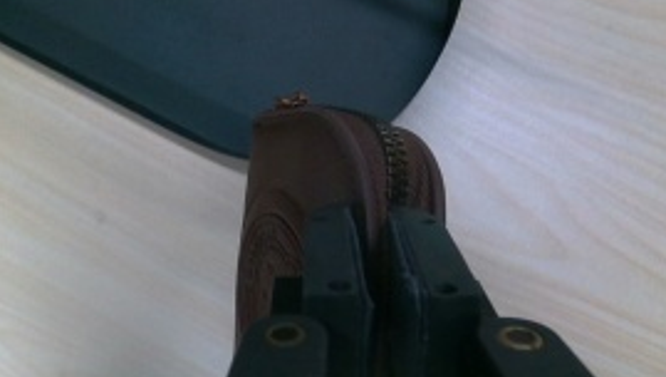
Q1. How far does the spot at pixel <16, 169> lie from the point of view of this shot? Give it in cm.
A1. Depth: 26.1 cm.

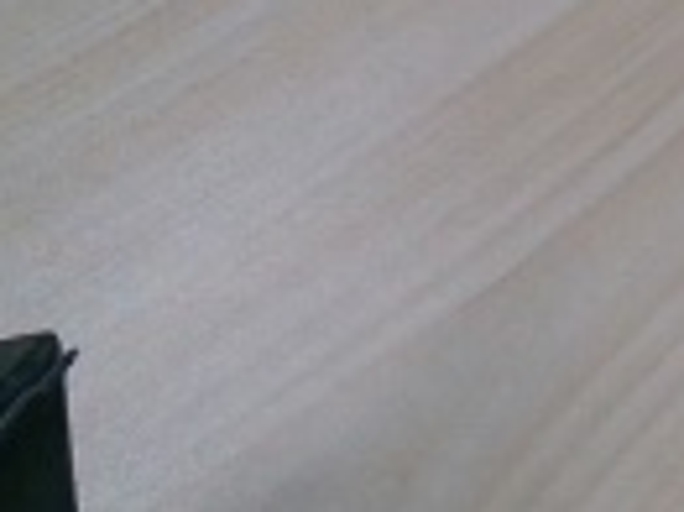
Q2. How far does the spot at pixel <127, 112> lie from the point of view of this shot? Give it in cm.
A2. Depth: 16.3 cm.

